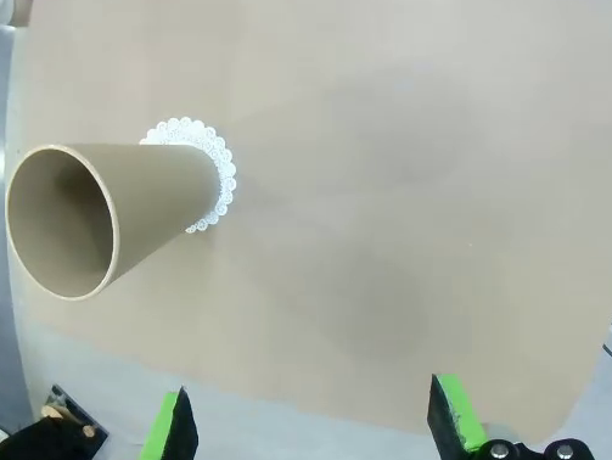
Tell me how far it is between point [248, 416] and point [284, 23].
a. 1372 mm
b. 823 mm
a.
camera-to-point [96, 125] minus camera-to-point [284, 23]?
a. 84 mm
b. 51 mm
b.
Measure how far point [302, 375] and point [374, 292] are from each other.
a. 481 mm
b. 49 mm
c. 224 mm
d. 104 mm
d.
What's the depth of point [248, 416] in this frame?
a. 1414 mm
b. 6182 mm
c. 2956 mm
a.
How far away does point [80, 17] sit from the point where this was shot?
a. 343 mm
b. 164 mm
a.
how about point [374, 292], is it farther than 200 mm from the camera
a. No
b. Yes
b.
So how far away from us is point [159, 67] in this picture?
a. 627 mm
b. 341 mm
b.
